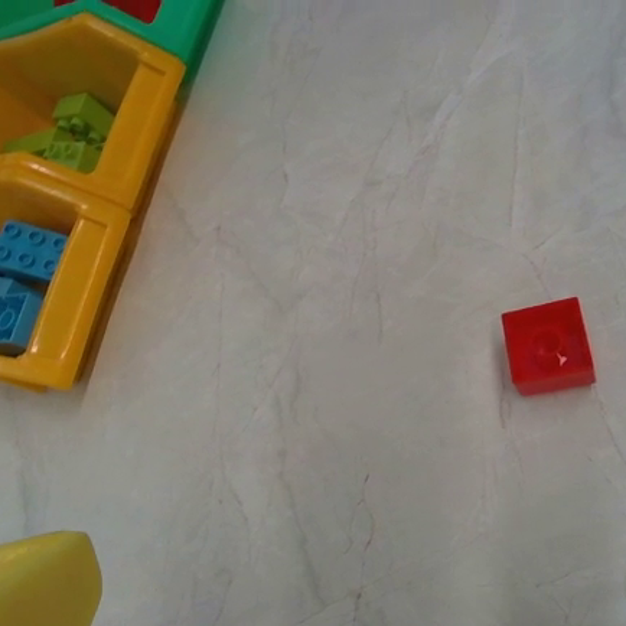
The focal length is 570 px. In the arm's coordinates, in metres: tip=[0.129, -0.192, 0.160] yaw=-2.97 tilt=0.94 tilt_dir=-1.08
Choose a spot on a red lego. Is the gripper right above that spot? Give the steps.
Red lego: at (548, 349)
Where the gripper would land: (530, 580)
Error right in the picture ≈ 0.021 m
Error up in the picture ≈ 0.085 m
Picture right, in the arm's axes = (cos(yaw), sin(yaw)) = (cos(-2.97), sin(-2.97)) = (-0.985, -0.171)
Picture up, in the arm's axes = (-sin(yaw), cos(yaw)) = (0.171, -0.985)
Move = error right × picture right + error up × picture up = 0.021 × (-0.985, -0.171) + 0.085 × (0.171, -0.985) = (-0.006, -0.087) m
Target = tip + move = (0.129, -0.192) + (-0.006, -0.087) = (0.123, -0.279) m
Length of the move = √((-0.006)² + (-0.087)²) = 0.087 m
Lined up (within 0.02 m)? 0.087 ≥ 0.02, so no
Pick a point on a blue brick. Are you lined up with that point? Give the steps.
Blue brick: at (26, 251)
Where the gripper would land: (530, 580)
Error right in the picture ≈ -0.287 m
Error up in the picture ≈ 0.199 m
Picture right, in the arm's axes = (cos(yaw), sin(yaw)) = (cos(-2.97), sin(-2.97)) = (-0.985, -0.171)
Picture up, in the arm's axes = (-sin(yaw), cos(yaw)) = (0.171, -0.985)
Move = error right × picture right + error up × picture up = -0.287 × (-0.985, -0.171) + 0.199 × (0.171, -0.985) = (0.317, -0.147) m
Target = tip + move = (0.129, -0.192) + (0.317, -0.147) = (0.446, -0.339) m
Length of the move = √(0.317² + (-0.147)²) = 0.349 m
Lined up (within 0.02 m)? 0.349 ≥ 0.02, so no
